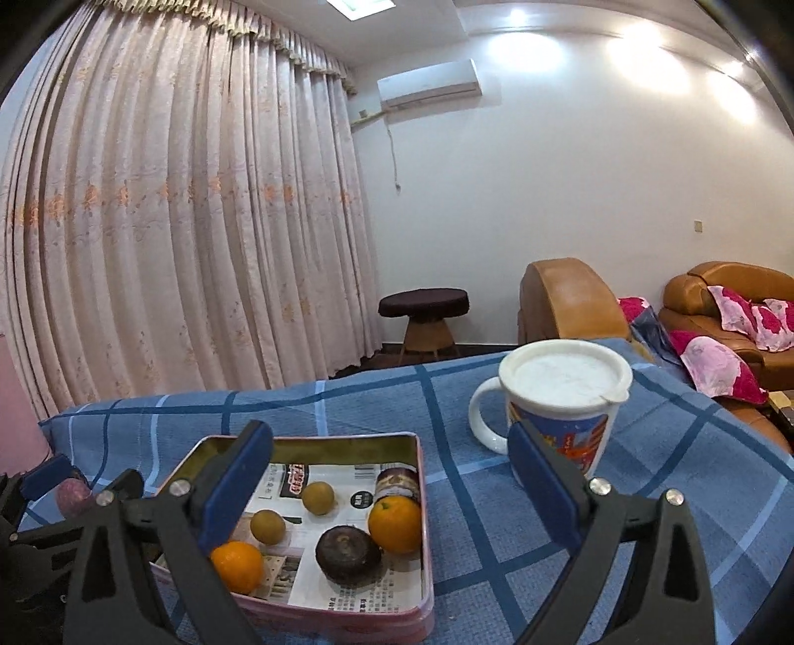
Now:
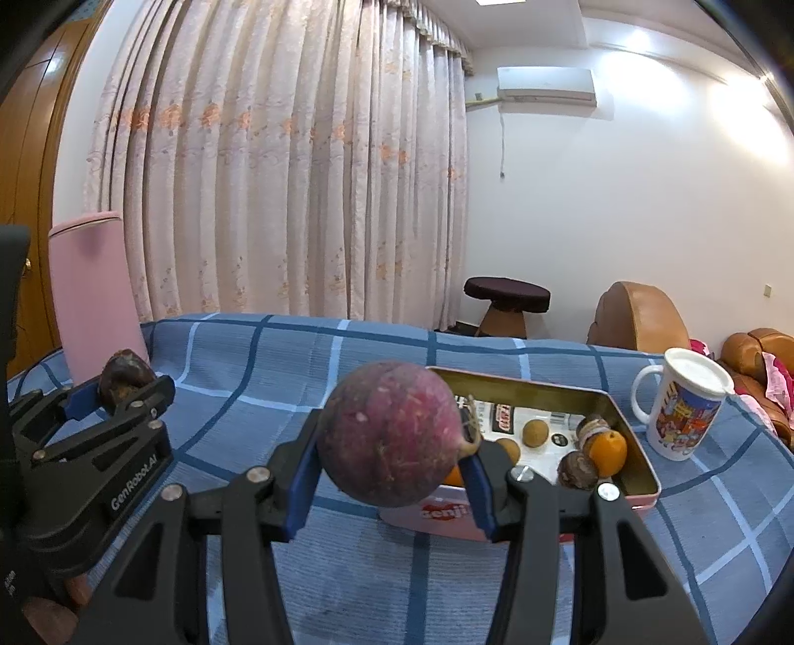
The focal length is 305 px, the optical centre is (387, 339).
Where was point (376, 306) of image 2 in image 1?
[290, 349]
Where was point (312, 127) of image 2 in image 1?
[189, 186]
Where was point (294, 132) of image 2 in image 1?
[172, 195]
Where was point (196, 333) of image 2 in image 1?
[72, 426]
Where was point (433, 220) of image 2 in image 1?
[334, 249]
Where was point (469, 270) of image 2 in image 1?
[384, 289]
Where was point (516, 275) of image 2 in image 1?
[430, 283]
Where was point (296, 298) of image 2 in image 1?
[204, 361]
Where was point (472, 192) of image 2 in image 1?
[371, 211]
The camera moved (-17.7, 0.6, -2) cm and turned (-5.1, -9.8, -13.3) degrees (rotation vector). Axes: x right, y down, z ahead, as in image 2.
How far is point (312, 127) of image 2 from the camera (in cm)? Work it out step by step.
In image 1: (189, 186)
Lens distortion: too large to triangulate
Estimated depth ≈ 107.3 cm
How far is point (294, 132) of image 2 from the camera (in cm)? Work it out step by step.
In image 1: (172, 195)
Lens distortion: too large to triangulate
Estimated depth ≈ 102.9 cm
